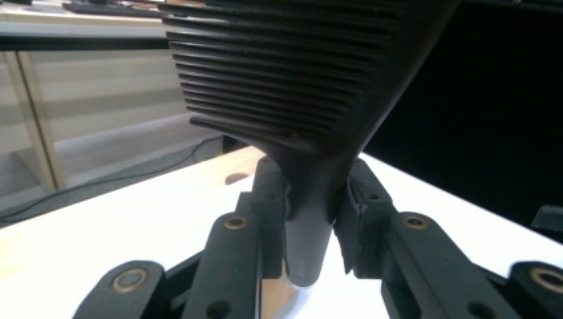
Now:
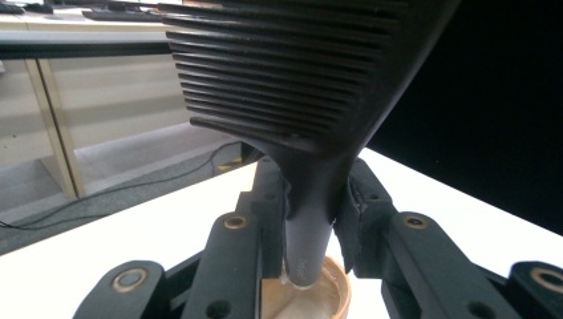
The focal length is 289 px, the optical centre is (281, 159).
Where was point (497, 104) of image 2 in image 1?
[451, 102]
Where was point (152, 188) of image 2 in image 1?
[133, 181]
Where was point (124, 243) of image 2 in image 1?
[116, 218]
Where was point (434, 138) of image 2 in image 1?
[400, 133]
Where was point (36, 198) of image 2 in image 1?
[13, 191]
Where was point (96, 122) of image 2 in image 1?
[77, 116]
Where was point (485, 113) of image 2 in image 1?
[442, 111]
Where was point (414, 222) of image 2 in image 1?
on the gripper
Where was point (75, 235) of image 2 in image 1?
[71, 211]
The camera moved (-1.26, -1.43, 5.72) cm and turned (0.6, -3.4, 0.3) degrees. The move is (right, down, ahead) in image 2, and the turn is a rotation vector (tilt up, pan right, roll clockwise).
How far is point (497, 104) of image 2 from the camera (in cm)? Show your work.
Same point in image 1: (451, 102)
Lens distortion: small
Corrected for the turn = (451, 102) rotated by (-0.6, 3.4, -0.3) degrees = (474, 102)
Parallax in x = 474 - 497 = -23 px
Pixels from centre = 474 - 281 = 193 px
Depth = (focal length × move right - pixels from centre × move ahead) / parallax = (289 × (-1.26) - 193 × 5.72) / (-23) = (-364.14 - 1103.96) / (-23) = -1468.1 / (-23) = 63.8 cm
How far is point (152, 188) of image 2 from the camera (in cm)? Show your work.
Same point in image 1: (133, 181)
Lens distortion: small
Corrected for the turn = (133, 181) rotated by (-0.6, 3.4, -0.3) degrees = (154, 184)
Parallax in y = 184 - 188 = -4 px, too small to triangulate
Estimated depth ≈ 150.2 cm
